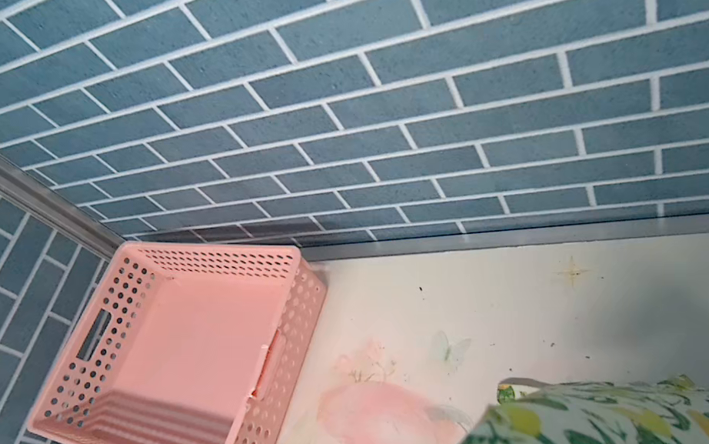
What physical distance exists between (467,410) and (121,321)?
526 millimetres

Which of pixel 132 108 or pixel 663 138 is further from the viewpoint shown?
pixel 132 108

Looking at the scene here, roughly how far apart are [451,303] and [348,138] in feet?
0.656

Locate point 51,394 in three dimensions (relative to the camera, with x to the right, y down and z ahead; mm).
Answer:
(-386, 211, 701)

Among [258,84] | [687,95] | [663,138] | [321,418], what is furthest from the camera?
[321,418]

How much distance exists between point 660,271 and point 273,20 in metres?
0.408

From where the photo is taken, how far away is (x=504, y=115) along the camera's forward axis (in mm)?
458

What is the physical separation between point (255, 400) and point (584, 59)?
1.419ft

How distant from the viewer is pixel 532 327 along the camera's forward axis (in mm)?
505

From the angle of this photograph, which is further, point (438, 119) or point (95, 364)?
point (95, 364)

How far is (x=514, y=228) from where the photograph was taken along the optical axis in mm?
599

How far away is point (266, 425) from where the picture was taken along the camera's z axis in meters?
0.565

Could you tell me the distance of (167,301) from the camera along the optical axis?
2.619ft

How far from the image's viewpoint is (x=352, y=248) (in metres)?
0.696

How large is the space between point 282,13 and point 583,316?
37.3cm

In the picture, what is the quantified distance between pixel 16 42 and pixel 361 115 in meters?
0.336

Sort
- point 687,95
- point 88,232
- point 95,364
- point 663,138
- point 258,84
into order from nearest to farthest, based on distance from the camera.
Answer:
point 687,95 < point 663,138 < point 258,84 < point 95,364 < point 88,232

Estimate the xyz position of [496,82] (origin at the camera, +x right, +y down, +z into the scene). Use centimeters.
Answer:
(12.1, -10.7, 43.1)

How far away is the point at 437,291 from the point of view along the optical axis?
1.904 feet

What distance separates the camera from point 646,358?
17.22 inches

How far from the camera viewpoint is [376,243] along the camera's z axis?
0.679 metres

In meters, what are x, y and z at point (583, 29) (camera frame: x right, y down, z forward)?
(0.168, -0.130, 0.371)

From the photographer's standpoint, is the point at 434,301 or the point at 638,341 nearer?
the point at 638,341
